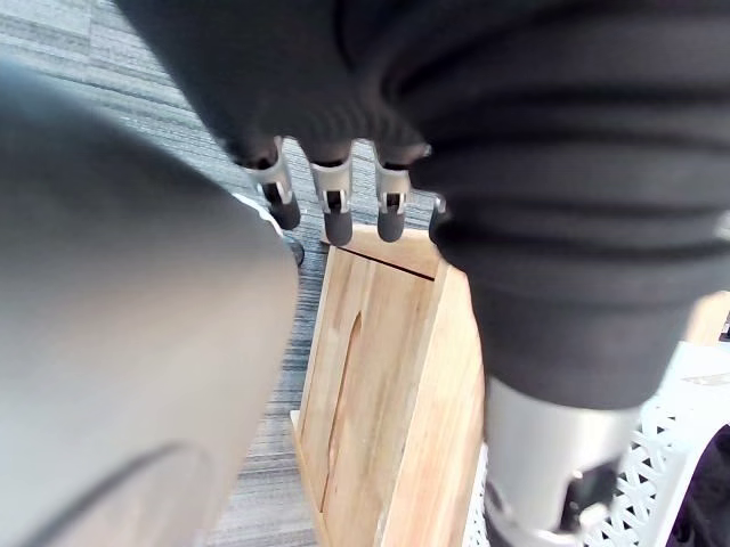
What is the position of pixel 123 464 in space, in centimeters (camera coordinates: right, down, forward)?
(-5.0, 3.5, 6.8)

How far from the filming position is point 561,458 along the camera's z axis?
0.053m

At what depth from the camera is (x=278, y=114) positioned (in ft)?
0.262

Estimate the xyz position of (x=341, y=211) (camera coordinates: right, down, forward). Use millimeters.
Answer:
(-16, -37, 169)

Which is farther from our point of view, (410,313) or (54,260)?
(410,313)

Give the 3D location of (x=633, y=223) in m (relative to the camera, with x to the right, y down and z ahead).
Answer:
(0.033, -0.008, 0.043)

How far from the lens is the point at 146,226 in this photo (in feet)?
0.248

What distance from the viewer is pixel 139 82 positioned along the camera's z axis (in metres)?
0.489

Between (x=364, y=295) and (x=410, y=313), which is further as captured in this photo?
(x=364, y=295)

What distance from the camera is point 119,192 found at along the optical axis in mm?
73

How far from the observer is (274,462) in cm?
67.1

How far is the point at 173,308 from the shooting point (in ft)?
0.246

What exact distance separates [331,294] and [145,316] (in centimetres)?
48.6

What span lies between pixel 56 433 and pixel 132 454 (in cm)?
1.6

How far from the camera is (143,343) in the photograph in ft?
0.224

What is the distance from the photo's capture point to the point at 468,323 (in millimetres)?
233

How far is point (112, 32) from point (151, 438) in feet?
2.087

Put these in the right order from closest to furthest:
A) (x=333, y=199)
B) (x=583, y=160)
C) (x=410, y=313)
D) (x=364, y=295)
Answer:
1. (x=583, y=160)
2. (x=333, y=199)
3. (x=410, y=313)
4. (x=364, y=295)

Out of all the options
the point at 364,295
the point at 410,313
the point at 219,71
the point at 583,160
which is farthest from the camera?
the point at 364,295

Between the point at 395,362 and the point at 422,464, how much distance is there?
0.261ft

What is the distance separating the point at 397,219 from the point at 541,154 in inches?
4.74

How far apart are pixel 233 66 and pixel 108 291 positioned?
48mm

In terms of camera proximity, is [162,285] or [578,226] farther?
[162,285]
